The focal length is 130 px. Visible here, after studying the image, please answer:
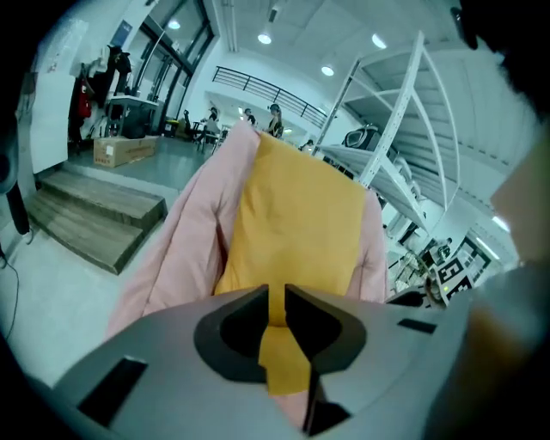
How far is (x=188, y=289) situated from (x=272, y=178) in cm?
26.1

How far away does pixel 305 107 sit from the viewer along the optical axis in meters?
4.309

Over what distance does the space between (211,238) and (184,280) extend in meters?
0.096

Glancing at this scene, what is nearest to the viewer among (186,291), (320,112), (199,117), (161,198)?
(186,291)

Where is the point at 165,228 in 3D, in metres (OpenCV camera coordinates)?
(-0.191, 0.011, 0.184)

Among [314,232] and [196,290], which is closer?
[196,290]

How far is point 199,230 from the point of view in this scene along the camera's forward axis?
22.5cm

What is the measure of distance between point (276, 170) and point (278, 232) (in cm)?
13.5

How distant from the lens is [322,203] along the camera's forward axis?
0.289 metres

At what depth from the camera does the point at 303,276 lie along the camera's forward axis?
0.802 ft

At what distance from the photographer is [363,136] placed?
1.852 feet

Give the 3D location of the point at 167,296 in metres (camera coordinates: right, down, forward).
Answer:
(-0.156, 0.107, 0.138)

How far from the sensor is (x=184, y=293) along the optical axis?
16.4 centimetres

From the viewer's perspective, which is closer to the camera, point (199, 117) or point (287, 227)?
point (287, 227)

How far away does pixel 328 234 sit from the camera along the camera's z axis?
281mm

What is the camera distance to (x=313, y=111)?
4.375 metres

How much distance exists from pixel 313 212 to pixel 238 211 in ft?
0.532
